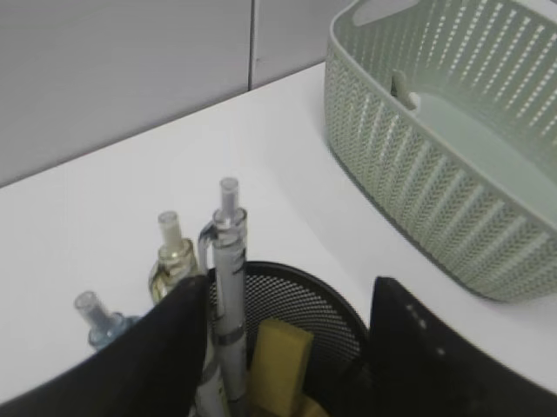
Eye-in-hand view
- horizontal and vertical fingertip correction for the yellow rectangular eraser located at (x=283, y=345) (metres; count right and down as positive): [-0.001, 0.037]
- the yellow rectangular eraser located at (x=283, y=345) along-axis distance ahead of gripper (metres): 0.033
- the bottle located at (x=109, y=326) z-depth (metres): 0.116
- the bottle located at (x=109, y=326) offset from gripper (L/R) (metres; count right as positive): -0.048
